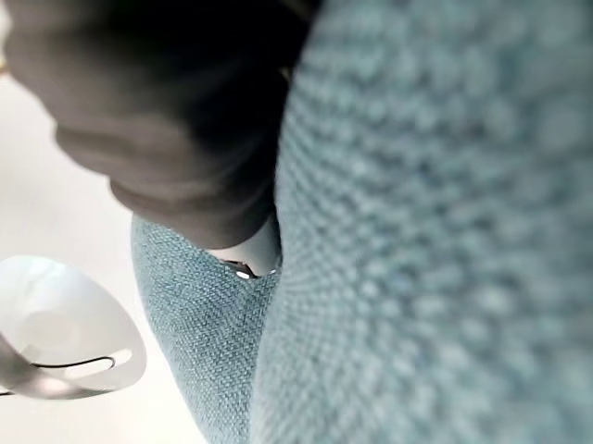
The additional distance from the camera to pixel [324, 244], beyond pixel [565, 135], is 2.9 cm.
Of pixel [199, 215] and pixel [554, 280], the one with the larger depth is pixel [199, 215].
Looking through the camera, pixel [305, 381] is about 7.5 cm away.
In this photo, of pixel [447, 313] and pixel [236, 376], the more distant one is pixel [236, 376].
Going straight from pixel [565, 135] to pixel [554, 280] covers 1.9 cm.
